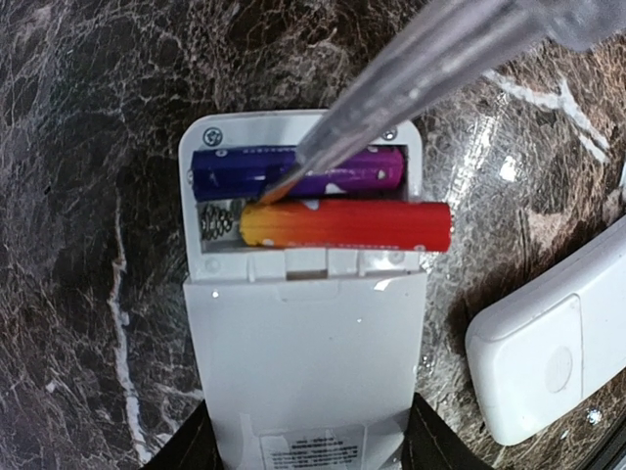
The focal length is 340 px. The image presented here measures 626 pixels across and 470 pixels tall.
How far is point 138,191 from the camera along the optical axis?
0.272ft

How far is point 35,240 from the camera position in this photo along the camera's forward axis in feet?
0.282

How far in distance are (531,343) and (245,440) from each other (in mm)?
81

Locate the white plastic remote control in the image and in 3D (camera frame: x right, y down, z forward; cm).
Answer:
(303, 344), at (0.0, 2.4, 7.2)

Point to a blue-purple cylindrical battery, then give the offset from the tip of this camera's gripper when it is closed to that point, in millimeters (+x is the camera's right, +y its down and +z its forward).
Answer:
(236, 168), offset (-15, -67, -30)

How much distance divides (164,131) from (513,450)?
0.174 meters

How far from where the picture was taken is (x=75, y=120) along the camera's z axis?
0.079 metres

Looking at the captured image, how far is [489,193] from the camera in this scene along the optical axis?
3.24 inches

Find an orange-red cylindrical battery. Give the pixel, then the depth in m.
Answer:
(362, 225), 0.065 m

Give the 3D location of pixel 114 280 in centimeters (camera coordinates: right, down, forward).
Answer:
(-5.6, 1.3, 8.8)

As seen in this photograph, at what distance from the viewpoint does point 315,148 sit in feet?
0.205

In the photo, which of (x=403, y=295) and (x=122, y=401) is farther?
(x=122, y=401)

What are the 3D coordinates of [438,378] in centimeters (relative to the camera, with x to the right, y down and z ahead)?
(4.3, 4.5, 9.4)

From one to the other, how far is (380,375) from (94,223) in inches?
3.48

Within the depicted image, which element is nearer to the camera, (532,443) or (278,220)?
(278,220)

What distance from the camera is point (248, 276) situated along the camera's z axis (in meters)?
0.069

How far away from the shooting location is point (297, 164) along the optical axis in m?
0.063

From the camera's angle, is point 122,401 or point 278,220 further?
point 122,401

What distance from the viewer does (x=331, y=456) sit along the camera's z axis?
0.262 ft

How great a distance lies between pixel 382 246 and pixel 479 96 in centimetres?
5.2
